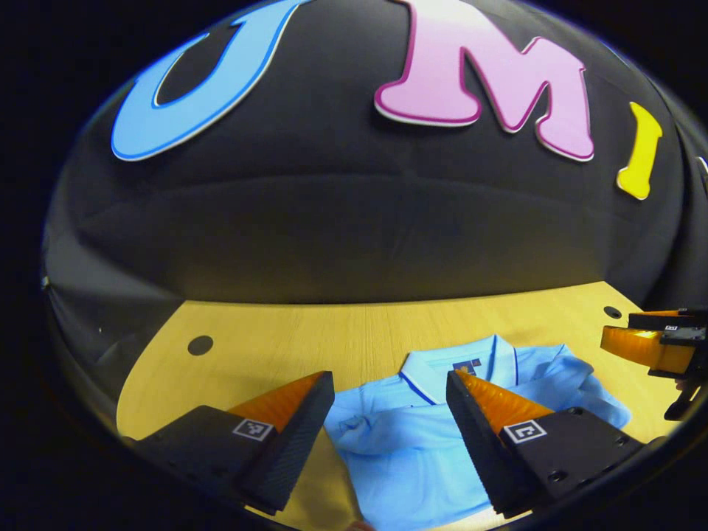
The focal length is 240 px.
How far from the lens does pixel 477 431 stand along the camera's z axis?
64 mm

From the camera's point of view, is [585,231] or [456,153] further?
[585,231]

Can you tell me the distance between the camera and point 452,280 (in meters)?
0.372

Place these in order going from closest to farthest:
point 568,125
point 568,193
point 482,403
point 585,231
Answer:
point 482,403, point 568,125, point 568,193, point 585,231

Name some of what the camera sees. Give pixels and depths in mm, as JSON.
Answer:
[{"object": "shirt", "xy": [408, 442], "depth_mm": 175}, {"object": "table", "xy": [335, 332], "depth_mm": 368}]

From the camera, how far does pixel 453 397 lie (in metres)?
0.109

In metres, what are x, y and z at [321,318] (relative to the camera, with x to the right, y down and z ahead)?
(-0.058, 0.103, 0.401)

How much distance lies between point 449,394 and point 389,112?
26.8 centimetres

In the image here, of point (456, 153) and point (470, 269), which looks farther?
point (470, 269)

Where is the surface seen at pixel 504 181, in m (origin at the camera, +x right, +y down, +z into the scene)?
(0.179, -0.122, 0.234)

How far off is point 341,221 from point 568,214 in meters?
0.358

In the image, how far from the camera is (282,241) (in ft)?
0.991

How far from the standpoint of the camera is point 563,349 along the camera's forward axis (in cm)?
24.1

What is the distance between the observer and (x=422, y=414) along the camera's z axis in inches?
8.35

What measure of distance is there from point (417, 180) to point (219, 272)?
0.328 metres

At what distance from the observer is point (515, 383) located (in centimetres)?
21.9

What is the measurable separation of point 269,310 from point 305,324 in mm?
89

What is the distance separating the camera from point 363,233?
0.968 feet
